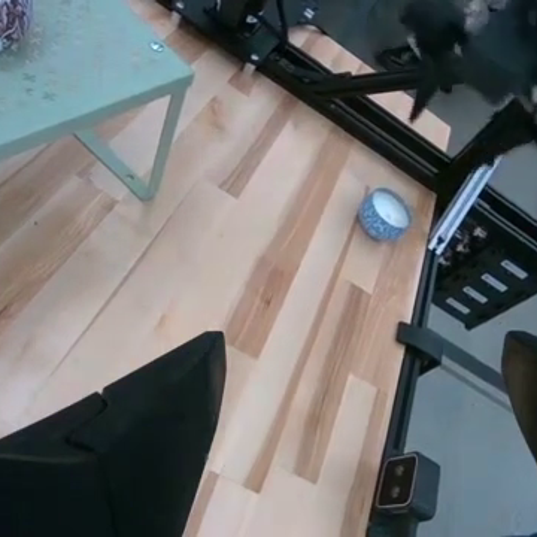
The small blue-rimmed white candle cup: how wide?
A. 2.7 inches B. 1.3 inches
A.
